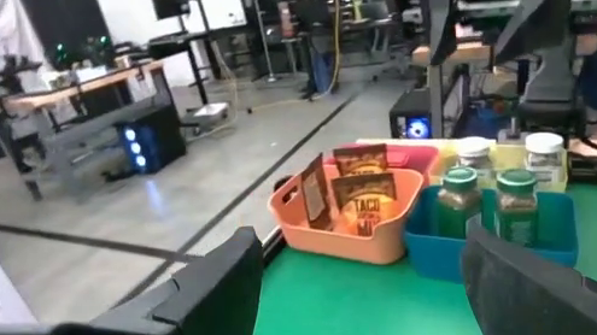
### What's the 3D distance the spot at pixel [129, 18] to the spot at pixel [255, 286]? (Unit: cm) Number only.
539.0

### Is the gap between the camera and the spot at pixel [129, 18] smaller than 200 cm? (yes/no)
no

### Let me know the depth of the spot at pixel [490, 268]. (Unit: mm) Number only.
85

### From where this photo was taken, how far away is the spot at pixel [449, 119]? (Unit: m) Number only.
2.770

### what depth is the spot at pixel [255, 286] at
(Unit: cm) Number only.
9.4

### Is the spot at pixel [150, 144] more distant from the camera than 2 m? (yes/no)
yes

